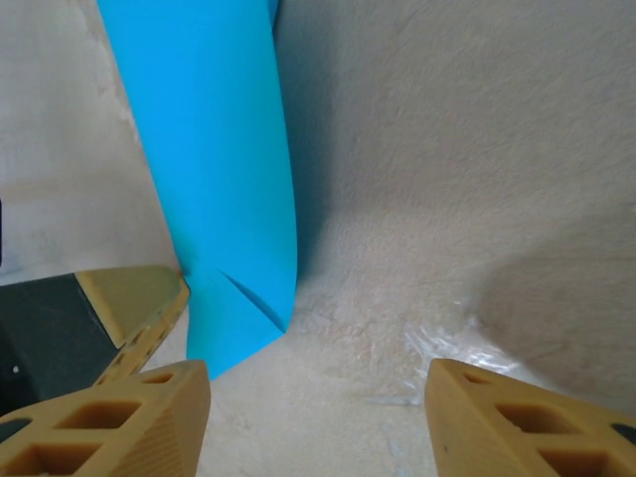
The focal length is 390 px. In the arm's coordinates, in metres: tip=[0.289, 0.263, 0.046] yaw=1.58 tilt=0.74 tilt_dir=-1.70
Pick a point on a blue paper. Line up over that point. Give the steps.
Blue paper: at (195, 59)
Where the gripper would land: (394, 319)
Offset right in the picture ~ -0.080 m
Offset up in the picture ~ 0.075 m
Picture right, in the arm's axes = (cos(yaw), sin(yaw)) = (cos(1.58), sin(1.58)) = (-0.009, 1.000)
Picture up, in the arm's axes = (-sin(yaw), cos(yaw)) = (-1.000, -0.009)
Move = offset right * picture right + offset up * picture up = -0.080 * (-0.009, 1.000) + 0.075 * (-1.000, -0.009) = (-0.074, -0.081) m
Target = tip + move = (0.289, 0.263) + (-0.074, -0.081) = (0.215, 0.182) m
Length of the move = sqrt((-0.074)**2 + (-0.081)**2) = 0.110 m
Lined up before moving (within 0.02 m)? 0.110 >= 0.02, so no
